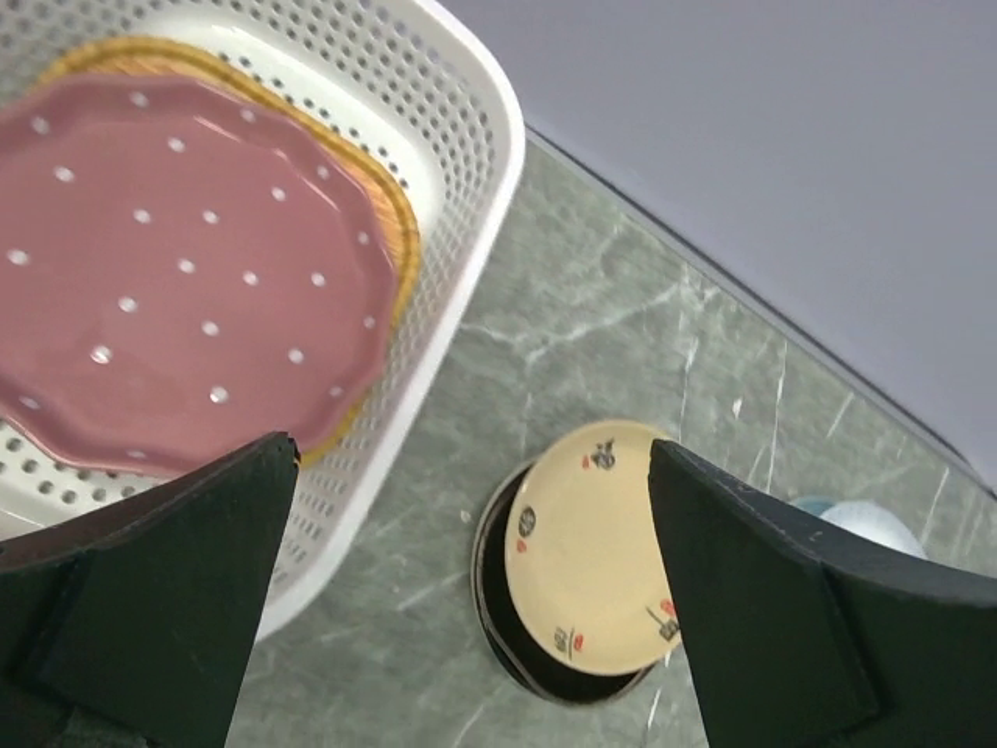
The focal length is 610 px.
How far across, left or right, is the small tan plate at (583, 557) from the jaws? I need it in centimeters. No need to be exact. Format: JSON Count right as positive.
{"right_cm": 6}
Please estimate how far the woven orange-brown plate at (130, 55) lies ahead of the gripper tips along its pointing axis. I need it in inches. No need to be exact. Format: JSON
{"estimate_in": 9}
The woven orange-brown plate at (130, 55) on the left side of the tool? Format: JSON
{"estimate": true}
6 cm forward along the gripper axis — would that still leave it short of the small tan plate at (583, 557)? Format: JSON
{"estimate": true}
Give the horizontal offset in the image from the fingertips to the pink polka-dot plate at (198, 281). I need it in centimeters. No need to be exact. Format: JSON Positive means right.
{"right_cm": -14}
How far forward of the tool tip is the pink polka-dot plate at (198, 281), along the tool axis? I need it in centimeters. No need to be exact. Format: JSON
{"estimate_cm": 14}
